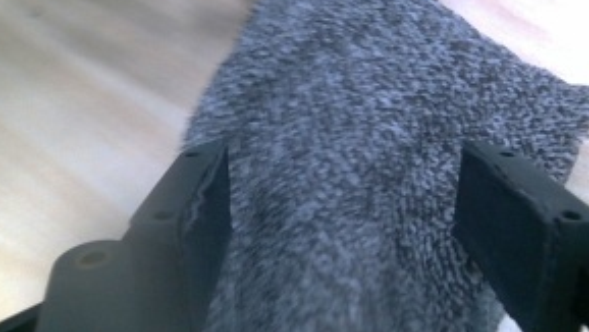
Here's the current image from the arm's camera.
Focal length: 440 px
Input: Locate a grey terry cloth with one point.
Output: <363, 137>
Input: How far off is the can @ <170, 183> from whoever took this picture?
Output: There isn't a can in this view.
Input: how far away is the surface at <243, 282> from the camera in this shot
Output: The surface at <243, 282> sits about 106 mm away.
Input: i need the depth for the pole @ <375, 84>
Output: The camera can't see the pole from here.
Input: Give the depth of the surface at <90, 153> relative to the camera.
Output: 154 mm or so.
